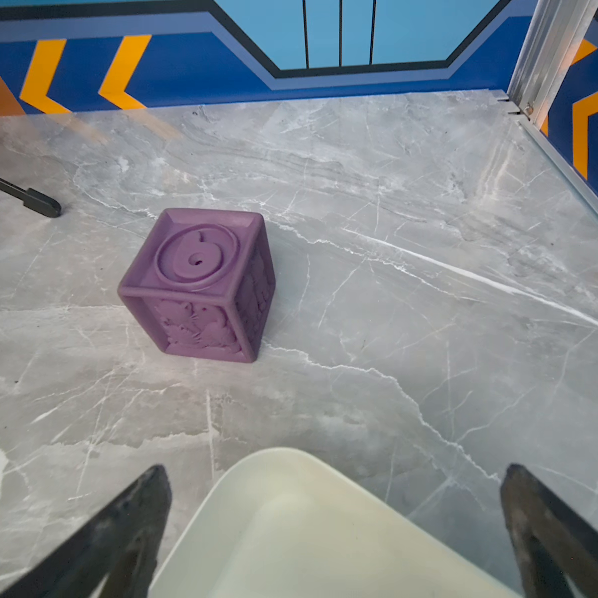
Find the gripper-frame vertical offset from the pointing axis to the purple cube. About 2.2 cm up.
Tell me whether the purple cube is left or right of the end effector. Should be left.
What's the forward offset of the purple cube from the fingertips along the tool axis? 7.6 cm more.
